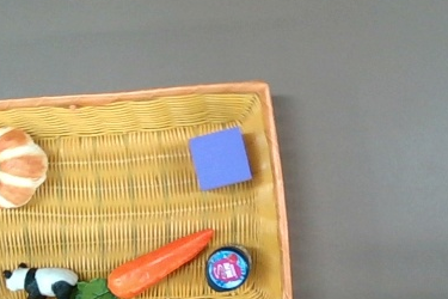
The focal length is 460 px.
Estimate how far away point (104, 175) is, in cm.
59.0
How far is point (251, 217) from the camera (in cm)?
57.9
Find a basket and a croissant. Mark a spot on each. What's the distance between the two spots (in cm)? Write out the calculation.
Basket: at (118, 195), depth ≈ 58.9 cm
Croissant: at (23, 162), depth ≈ 54.4 cm
Offset across the image ≈ 10.8 cm
Depth offset = 58.9 - 54.4 = 4.5 cm
Total distance = sqrt(offset across the image^2 + depth offset^2) = sqrt(10.8^2 + 4.5^2) = 11.7 cm
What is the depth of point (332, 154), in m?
0.584
